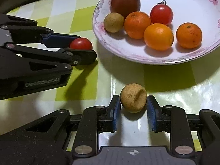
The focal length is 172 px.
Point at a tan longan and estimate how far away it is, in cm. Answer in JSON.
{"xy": [114, 22], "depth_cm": 20.8}
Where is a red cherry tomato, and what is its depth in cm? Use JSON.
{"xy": [80, 43], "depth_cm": 19.9}
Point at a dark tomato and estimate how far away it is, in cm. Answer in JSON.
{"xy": [125, 4], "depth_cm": 21.6}
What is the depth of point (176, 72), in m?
0.190
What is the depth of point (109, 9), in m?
0.243
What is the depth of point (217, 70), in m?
0.181
